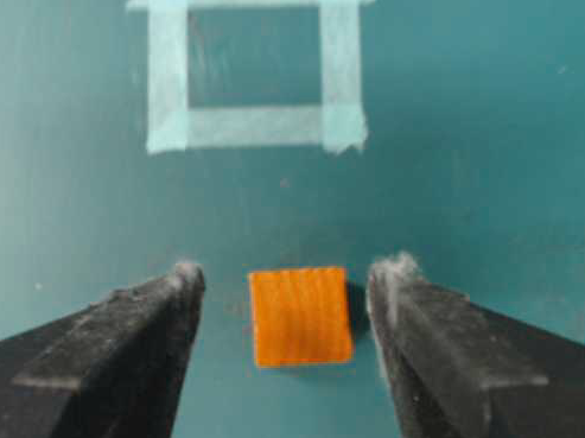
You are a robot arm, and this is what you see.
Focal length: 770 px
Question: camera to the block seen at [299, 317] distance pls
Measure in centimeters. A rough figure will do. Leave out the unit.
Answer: 19

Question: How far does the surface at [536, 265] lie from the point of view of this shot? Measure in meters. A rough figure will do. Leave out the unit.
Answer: 0.22

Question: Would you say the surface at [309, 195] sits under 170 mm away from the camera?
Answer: no

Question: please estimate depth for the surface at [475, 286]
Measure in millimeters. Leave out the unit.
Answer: 223

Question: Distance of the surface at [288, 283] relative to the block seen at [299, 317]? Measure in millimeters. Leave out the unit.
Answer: 9

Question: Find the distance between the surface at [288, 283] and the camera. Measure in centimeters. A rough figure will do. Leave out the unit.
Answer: 19

